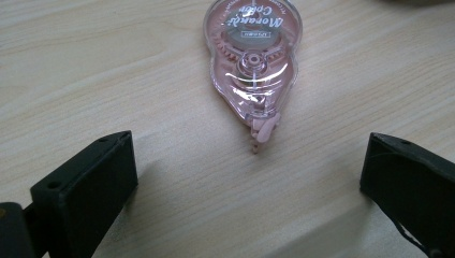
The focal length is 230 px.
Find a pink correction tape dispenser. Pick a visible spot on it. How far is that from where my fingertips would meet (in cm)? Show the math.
Where the fingertips would meet: at (247, 144), depth ~ 11.4 cm
Pink correction tape dispenser: at (251, 28), depth ~ 11.8 cm
Ahead = object depth - fingertip depth = 11.8 - 11.4 = 0.4 cm
Right of the fingertips ~ 0.3 cm
Down from the fingertips ~ -5.9 cm
Straight-line distance = sqrt(ahead**2 + right**2 + down**2) = sqrt(0.4**2 + 0.3**2 + (-5.9)**2) = 5.9 cm
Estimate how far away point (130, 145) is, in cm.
8.1
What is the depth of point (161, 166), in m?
0.101
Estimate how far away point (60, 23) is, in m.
0.142
